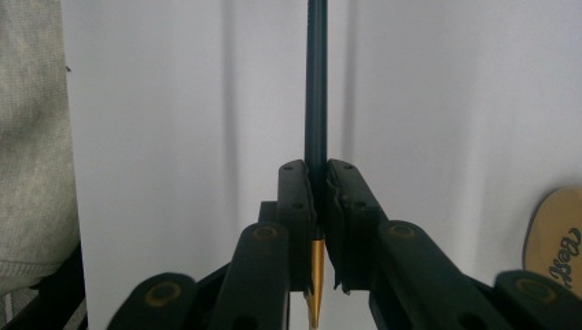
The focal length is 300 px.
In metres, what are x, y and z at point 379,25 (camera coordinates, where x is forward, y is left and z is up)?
(0.181, -0.054, 0.085)

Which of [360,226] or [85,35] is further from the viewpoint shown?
[85,35]

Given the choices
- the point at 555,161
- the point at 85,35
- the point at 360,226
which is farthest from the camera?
the point at 555,161

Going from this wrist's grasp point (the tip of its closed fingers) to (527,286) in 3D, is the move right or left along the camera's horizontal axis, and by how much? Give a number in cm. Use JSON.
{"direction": "right", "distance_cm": 3.4}

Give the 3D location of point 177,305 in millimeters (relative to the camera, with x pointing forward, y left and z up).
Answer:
(51, 19, -24)

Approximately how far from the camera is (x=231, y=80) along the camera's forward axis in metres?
0.18

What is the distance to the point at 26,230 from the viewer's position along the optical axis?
0.692 ft

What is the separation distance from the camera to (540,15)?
18.3cm

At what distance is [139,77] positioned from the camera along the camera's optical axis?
0.594ft

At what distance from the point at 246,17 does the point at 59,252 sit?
22.9 centimetres

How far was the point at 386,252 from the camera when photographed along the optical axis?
6.3 centimetres

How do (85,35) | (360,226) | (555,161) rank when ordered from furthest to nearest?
(555,161) → (85,35) → (360,226)

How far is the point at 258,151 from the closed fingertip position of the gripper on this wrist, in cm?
8.5

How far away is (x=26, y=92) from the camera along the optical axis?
19.3cm

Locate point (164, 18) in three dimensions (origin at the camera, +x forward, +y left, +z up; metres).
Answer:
(0.176, 0.075, 0.087)

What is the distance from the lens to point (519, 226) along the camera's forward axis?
20.4 centimetres

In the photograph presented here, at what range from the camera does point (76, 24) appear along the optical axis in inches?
6.89

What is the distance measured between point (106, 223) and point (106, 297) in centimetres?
5.4

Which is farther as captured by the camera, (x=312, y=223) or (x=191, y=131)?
(x=191, y=131)

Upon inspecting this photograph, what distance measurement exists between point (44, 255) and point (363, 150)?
0.25m

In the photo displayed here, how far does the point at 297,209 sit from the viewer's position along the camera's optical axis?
0.07 m

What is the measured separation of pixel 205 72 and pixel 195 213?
0.296 ft

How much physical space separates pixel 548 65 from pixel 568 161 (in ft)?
0.22

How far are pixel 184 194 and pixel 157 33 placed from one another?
0.10 metres

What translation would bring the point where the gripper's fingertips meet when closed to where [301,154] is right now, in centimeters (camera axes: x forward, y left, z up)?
(8.0, 0.2, 1.3)

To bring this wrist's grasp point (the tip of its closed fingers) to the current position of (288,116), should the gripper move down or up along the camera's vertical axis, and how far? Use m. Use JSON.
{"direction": "up", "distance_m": 0.037}

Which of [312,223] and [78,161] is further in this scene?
[78,161]
